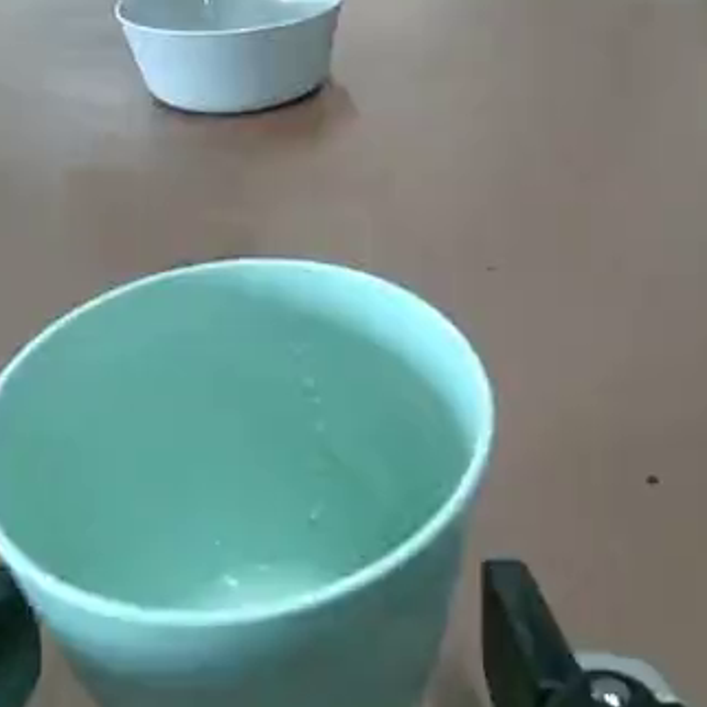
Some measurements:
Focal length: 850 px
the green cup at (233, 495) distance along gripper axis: 1.8 centimeters
